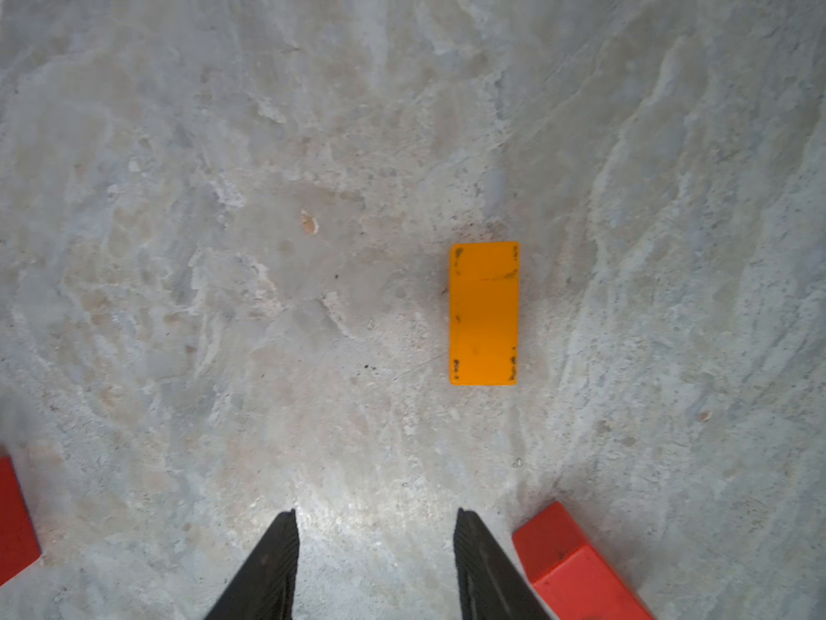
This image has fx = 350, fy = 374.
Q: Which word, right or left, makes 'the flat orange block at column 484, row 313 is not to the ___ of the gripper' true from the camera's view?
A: left
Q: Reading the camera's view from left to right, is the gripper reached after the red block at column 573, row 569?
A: no
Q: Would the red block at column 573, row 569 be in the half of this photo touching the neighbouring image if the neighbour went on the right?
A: yes
